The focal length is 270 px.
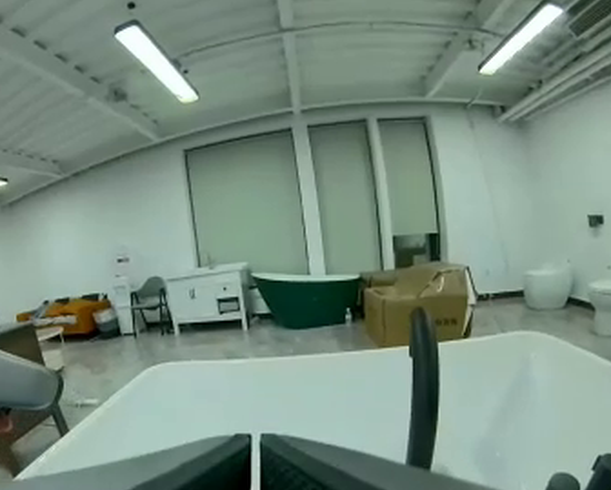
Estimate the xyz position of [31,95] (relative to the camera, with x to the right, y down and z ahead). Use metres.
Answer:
(-2.637, -1.702, 1.873)

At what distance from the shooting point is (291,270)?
376.3cm

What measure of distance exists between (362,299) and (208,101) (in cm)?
308.0

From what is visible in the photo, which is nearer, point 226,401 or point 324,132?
point 226,401

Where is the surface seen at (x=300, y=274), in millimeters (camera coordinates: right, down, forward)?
(-57, 395, 3768)

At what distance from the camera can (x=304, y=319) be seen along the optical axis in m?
3.069

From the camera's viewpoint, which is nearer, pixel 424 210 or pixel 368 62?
pixel 368 62

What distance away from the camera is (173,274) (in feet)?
11.846

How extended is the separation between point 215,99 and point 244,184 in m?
1.177

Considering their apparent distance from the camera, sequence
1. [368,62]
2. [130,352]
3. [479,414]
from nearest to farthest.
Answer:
1. [479,414]
2. [130,352]
3. [368,62]

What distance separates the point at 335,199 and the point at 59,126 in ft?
12.194

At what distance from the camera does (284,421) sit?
808 mm

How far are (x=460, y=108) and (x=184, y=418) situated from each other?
4.696m

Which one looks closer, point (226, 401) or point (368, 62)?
point (226, 401)

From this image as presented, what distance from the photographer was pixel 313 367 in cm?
84.3

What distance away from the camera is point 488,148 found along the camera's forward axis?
3.666m

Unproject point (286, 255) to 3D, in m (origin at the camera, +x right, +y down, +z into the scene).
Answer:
(-0.256, 0.146, 3.763)

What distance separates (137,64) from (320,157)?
244.8 cm

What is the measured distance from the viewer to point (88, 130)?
9.581 ft

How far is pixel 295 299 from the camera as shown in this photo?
10.090 feet

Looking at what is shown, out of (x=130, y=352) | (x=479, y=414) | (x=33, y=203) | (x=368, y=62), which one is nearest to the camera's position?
(x=479, y=414)

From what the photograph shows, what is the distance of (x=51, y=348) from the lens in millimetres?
2325

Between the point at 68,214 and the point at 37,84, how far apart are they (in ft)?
8.023
